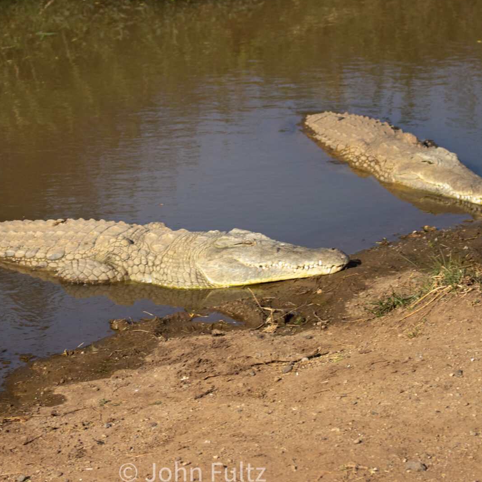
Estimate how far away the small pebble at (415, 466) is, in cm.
337.1
